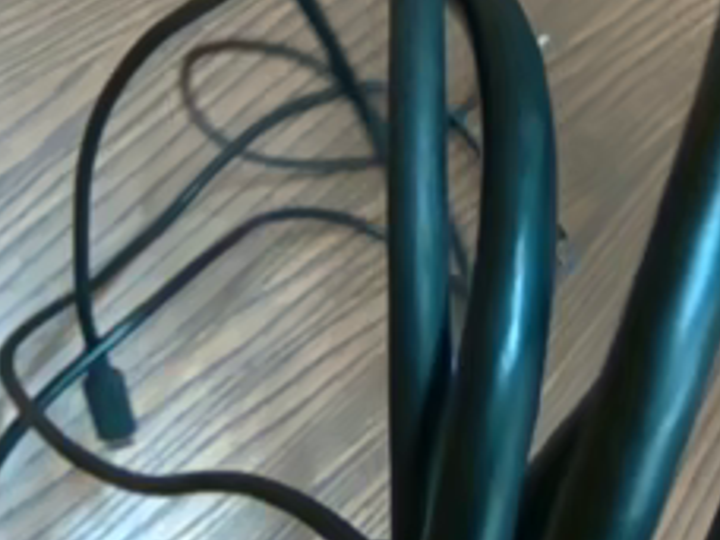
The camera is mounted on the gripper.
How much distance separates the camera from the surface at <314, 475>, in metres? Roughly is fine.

Roughly 0.40 m.

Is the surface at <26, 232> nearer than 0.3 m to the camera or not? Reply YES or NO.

NO.

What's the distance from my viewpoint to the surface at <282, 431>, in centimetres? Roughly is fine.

Roughly 40 cm.

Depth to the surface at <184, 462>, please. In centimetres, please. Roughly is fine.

Roughly 39 cm.

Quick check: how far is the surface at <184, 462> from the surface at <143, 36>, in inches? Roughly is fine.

Roughly 7 in.

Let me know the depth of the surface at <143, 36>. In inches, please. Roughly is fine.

Roughly 18 in.

